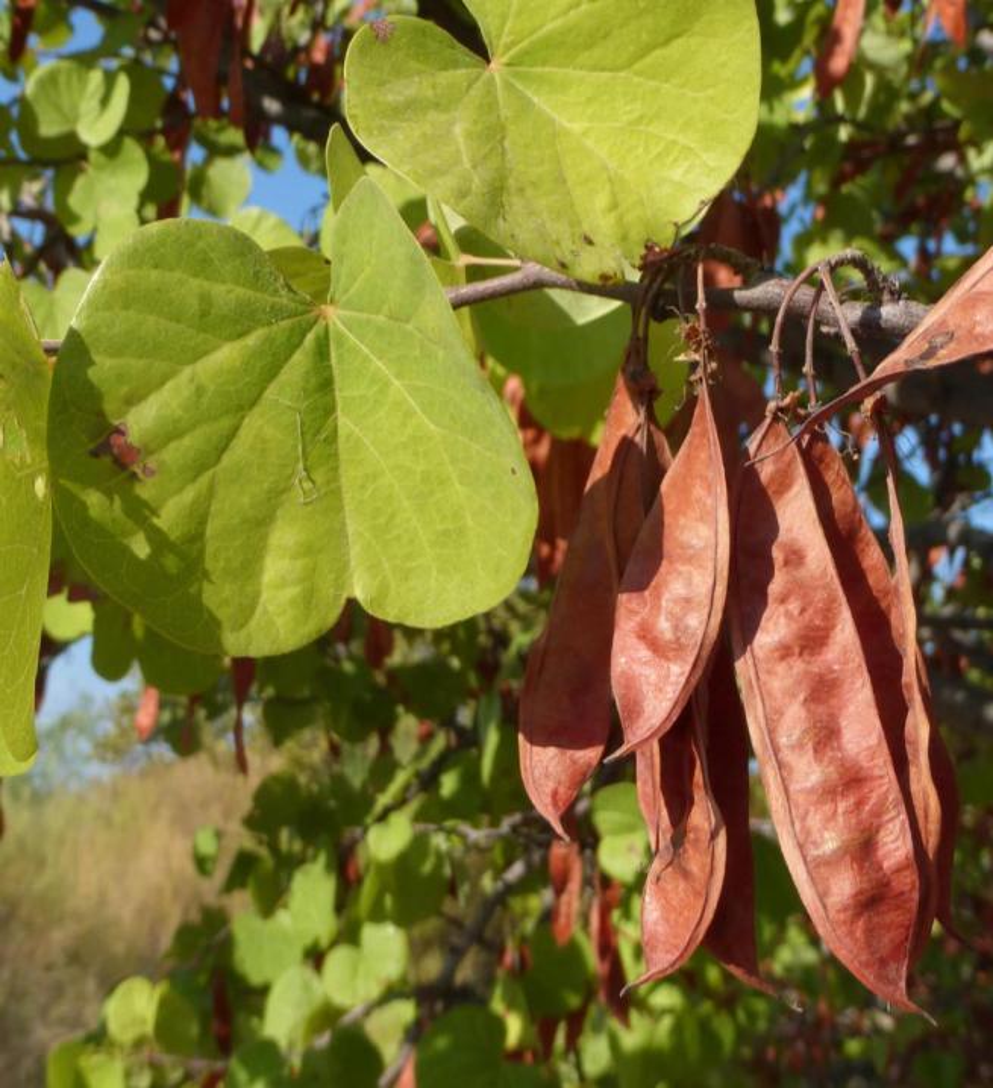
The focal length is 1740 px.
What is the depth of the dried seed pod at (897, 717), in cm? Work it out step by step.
Opposite edges: (817, 431), (927, 931)
Real size: about 7.4 cm
Size in the image = sqrt((927 - 817)^2 + (931 - 431)^2) = 512 px
Distance = focal length * real size / size in the image = 1740 * 7.4 / 512 = 25.1 cm
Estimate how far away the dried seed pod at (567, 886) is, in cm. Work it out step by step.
Opposite edges: (563, 841), (563, 945)
Real size: about 3.2 cm
Size in the image = 945 - 841 = 104 px
Distance = focal length * real size / size in the image = 1740 * 3.2 / 104 = 53.5 cm
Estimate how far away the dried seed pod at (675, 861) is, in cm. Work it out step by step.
Opposite edges: (686, 711), (684, 964)
Real size: about 3.6 cm
Size in the image = sqrt((686 - 684)^2 + (964 - 711)^2) = 253 px
Distance = focal length * real size / size in the image = 1740 * 3.6 / 253 = 24.8 cm
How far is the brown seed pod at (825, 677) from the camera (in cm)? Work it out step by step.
Opposite edges: (784, 423), (851, 972)
Real size: about 7.8 cm
Size in the image = sqrt((851 - 784)^2 + (972 - 423)^2) = 553 px
Distance = focal length * real size / size in the image = 1740 * 7.8 / 553 = 24.5 cm
